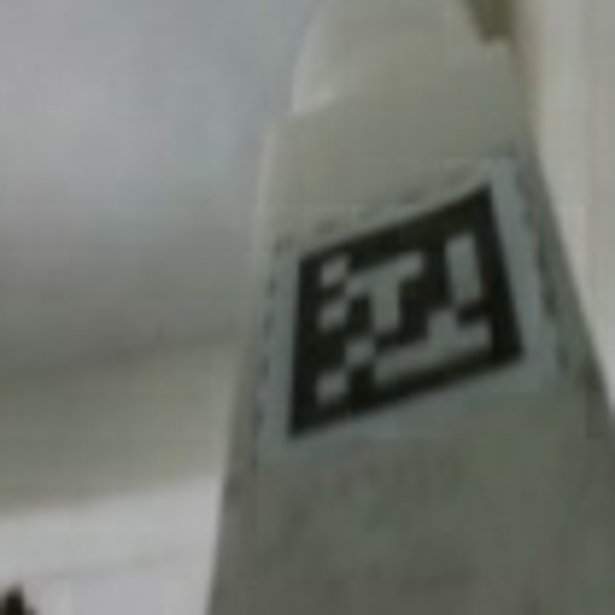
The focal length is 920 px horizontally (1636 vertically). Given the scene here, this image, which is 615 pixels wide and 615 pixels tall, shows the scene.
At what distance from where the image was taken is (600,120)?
0.123 metres

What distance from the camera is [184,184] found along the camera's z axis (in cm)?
14.9

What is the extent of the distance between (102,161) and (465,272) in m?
0.082

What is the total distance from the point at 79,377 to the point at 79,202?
0.017 meters

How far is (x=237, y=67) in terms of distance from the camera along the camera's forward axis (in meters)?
0.145

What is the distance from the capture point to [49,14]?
0.470 feet

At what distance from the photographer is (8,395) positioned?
0.513ft

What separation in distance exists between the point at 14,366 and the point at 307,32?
0.058m

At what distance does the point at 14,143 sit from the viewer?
5.82 inches

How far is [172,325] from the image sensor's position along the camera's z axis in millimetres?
155

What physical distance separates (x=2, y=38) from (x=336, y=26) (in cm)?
5.2

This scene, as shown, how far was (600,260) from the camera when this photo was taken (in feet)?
0.418

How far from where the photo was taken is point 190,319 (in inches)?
6.08

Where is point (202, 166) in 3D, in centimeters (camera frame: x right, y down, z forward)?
(-1.7, -1.3, 14.9)

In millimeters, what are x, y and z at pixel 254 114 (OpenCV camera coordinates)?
(-8, -17, 147)

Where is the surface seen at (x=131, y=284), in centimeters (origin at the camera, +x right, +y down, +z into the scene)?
(-2.9, -0.2, 15.3)
